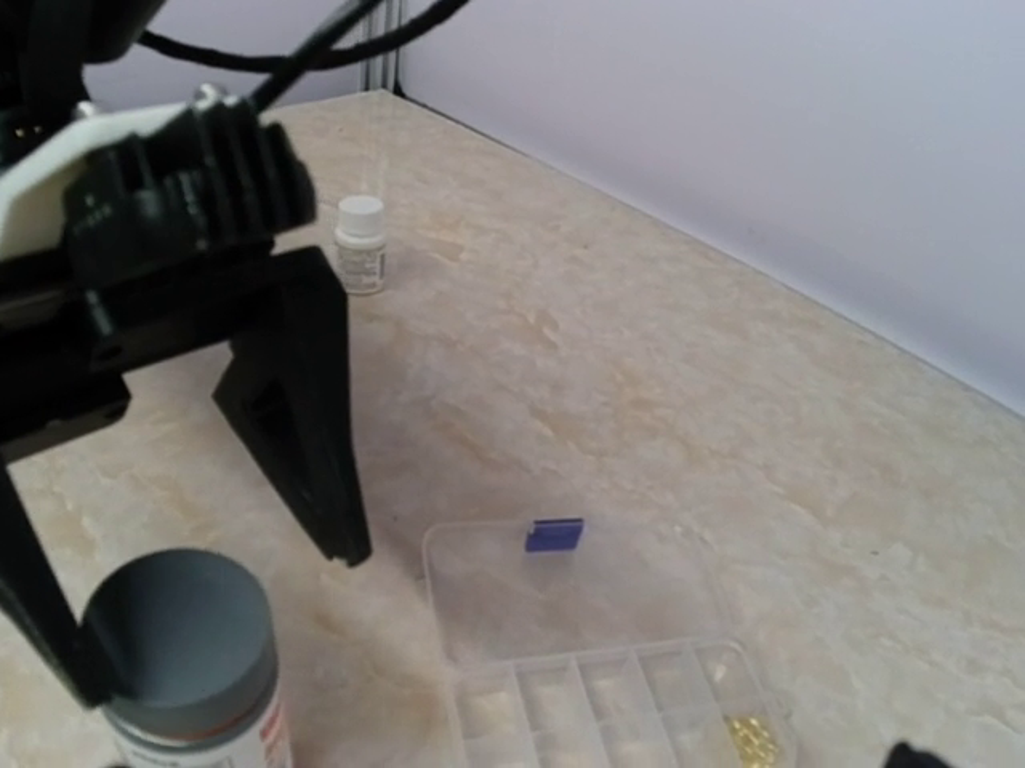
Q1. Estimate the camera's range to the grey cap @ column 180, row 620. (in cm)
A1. roughly 19.7 centimeters

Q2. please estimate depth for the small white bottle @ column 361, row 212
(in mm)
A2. roughly 506 millimeters

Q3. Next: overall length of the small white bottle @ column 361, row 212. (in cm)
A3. roughly 6.4 centimeters

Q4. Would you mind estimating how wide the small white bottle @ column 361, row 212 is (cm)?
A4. roughly 3.1 centimeters

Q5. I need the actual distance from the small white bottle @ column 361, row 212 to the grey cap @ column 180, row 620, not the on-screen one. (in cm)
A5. roughly 35.2 centimeters

